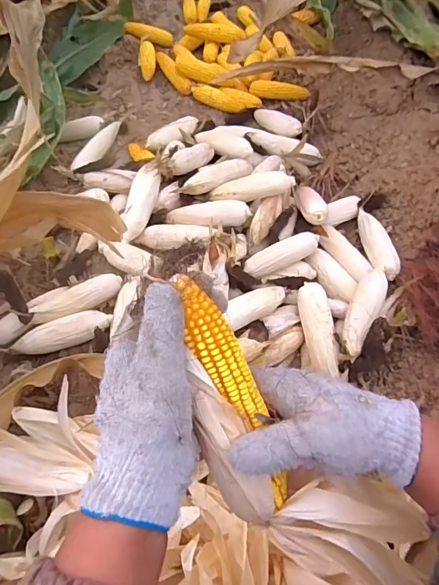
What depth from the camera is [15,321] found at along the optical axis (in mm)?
889

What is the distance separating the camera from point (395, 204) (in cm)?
104.1

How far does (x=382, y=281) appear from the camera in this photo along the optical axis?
86.8cm

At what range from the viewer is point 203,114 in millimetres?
1335

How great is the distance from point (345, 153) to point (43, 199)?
862mm

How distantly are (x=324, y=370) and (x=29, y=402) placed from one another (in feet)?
1.84

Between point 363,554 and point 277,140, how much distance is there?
3.466ft

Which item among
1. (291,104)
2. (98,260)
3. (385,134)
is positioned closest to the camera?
(98,260)

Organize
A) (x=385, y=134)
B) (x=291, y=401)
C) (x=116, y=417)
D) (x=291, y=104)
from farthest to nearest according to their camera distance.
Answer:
(x=291, y=104)
(x=385, y=134)
(x=291, y=401)
(x=116, y=417)

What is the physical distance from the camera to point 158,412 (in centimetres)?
26.1

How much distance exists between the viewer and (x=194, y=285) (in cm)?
29.8

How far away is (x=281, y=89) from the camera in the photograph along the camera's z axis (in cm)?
135.3

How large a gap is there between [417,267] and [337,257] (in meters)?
0.17

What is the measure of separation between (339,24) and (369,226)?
0.92m

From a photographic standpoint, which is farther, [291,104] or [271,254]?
[291,104]

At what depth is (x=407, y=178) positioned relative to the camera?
41.70 inches

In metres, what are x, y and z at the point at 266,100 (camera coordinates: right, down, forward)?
(0.148, -0.603, 1.339)

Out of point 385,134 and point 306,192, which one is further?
point 385,134

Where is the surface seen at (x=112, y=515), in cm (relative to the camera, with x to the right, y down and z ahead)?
(-6.3, 13.2, 25.1)

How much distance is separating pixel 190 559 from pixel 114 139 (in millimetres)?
1060

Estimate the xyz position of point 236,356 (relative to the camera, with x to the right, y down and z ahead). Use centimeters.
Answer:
(1.2, 4.5, 30.3)

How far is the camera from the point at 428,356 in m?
0.85

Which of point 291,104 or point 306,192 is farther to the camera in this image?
point 291,104
